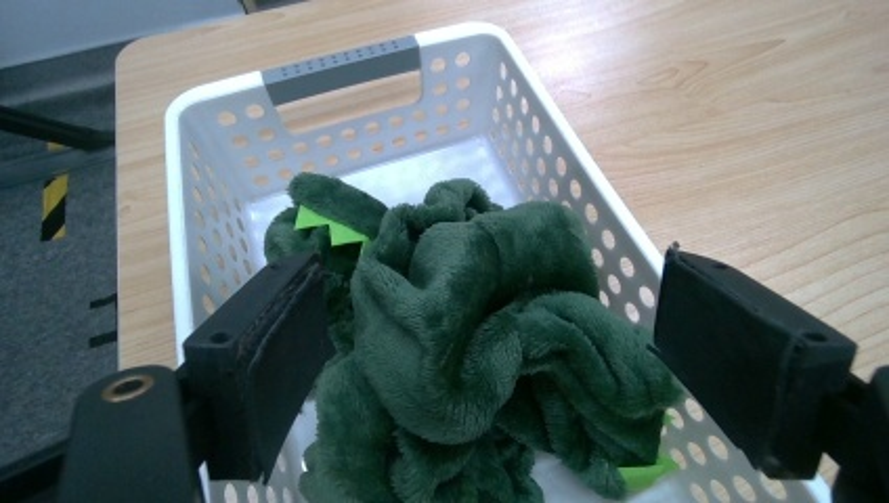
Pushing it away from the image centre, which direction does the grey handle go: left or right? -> Left.
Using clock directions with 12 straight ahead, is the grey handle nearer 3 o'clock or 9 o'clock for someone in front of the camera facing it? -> 3 o'clock.
